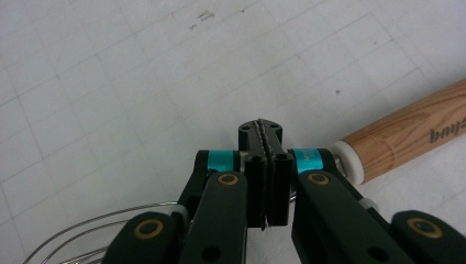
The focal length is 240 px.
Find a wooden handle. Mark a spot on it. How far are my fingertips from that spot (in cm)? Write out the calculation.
Where the fingertips would meet: pixel (251, 145), depth ≈ 11.2 cm
Wooden handle: pixel (407, 132), depth ≈ 10.5 cm
Forward = object depth - fingertip depth = 10.5 - 11.2 = -0.7 cm
Right of the fingertips ≈ 6.9 cm
Down from the fingertips ≈ -0.6 cm
Straight-line distance = √(forward² + right² + down²) = √((-0.7)² + 6.9² + (-0.6)²) = 7.0 cm
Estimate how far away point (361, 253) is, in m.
0.05
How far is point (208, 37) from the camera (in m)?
0.13
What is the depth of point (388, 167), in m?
0.11
